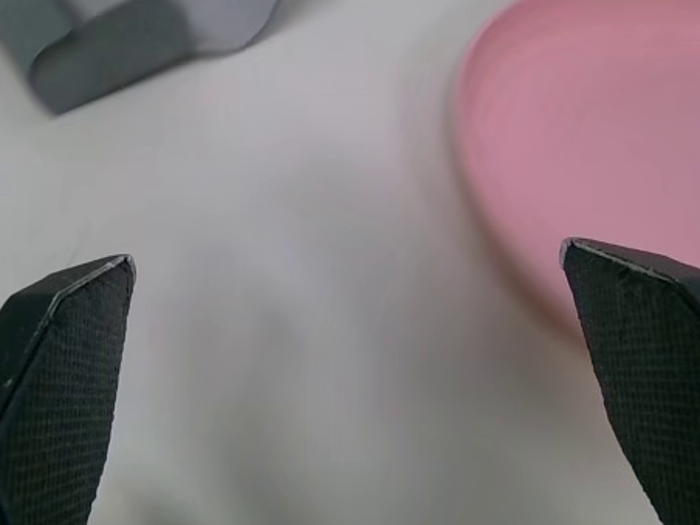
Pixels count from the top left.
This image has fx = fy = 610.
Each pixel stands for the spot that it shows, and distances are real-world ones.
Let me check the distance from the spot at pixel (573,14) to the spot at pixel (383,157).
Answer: 0.108 m
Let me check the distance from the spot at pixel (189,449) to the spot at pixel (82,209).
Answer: 0.079 m
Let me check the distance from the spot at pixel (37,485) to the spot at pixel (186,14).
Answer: 0.204 m
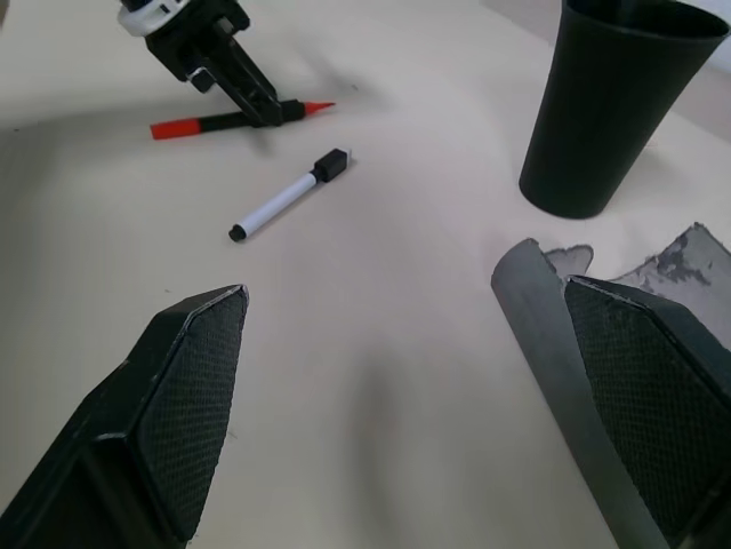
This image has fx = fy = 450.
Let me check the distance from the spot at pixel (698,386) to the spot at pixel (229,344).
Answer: 0.077 m
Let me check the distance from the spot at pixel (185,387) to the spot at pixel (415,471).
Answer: 0.120 m
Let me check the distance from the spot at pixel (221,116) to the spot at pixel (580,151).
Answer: 0.241 m
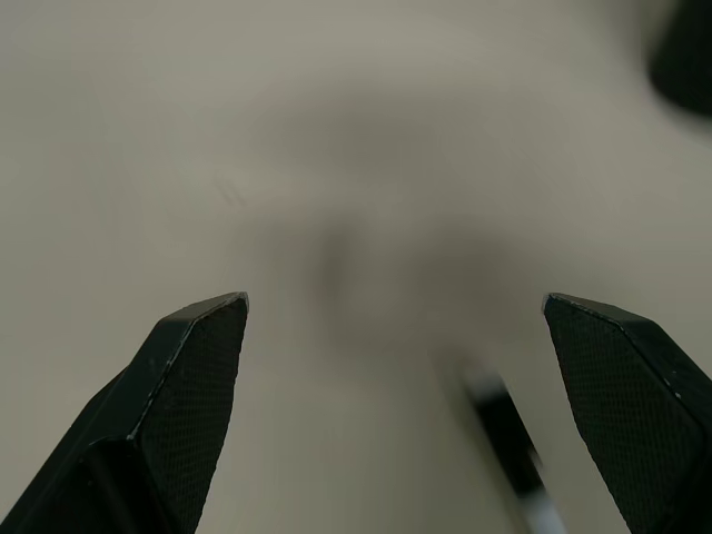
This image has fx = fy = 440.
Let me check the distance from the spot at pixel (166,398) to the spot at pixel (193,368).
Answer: 0.009 m
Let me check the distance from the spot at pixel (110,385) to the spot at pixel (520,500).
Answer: 0.116 m
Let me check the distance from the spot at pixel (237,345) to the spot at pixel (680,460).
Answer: 0.079 m
